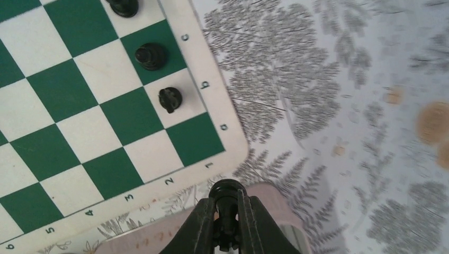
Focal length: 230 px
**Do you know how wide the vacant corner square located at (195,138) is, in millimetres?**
36 mm

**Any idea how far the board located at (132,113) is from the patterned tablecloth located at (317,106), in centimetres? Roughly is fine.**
15 cm

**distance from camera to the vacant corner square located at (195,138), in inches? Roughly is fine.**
7 in

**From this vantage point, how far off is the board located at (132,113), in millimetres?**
177 mm

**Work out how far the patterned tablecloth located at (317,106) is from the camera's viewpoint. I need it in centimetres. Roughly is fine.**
19 cm

